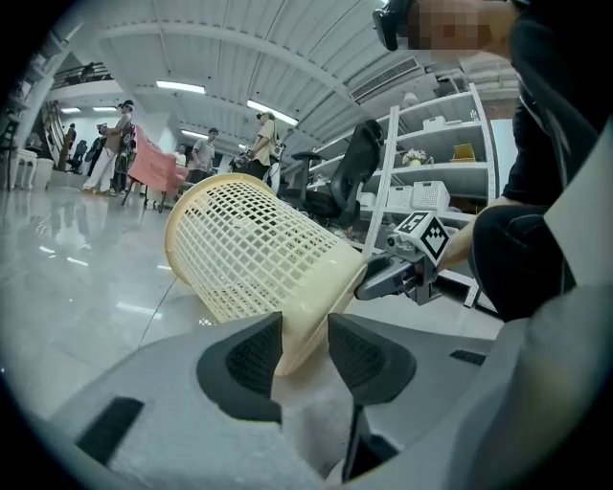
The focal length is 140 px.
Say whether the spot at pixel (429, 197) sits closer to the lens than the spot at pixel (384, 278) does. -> no
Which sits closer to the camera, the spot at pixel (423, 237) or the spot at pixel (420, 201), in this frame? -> the spot at pixel (423, 237)
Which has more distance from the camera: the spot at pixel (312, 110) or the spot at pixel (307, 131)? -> the spot at pixel (307, 131)
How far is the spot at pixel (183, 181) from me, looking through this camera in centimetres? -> approximately 141.3 centimeters
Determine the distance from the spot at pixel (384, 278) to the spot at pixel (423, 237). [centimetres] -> approximately 9.2 centimeters
